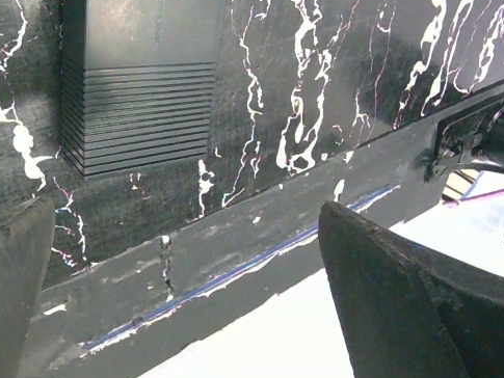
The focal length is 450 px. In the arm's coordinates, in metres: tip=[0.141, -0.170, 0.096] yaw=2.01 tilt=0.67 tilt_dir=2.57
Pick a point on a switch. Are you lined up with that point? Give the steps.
Switch: pixel (144, 37)
Spot straight below the gripper: (107, 135)
Offset right in the picture ≈ 0.021 m
Offset up in the picture ≈ 0.039 m
Picture right, in the arm's axes = (cos(yaw), sin(yaw)) = (cos(2.01), sin(2.01)) = (-0.425, 0.905)
Picture up, in the arm's axes = (-sin(yaw), cos(yaw)) = (-0.905, -0.425)
Move = offset right · picture right + offset up · picture up = 0.021 · (-0.425, 0.905) + 0.039 · (-0.905, -0.425) = (-0.044, 0.002) m
Target = tip + move = (0.141, -0.170) + (-0.044, 0.002) = (0.097, -0.168) m
Length of the move = √((-0.044)² + 0.002²) = 0.044 m
Lined up (within 0.02 m)? 0.044 ≥ 0.02, so no
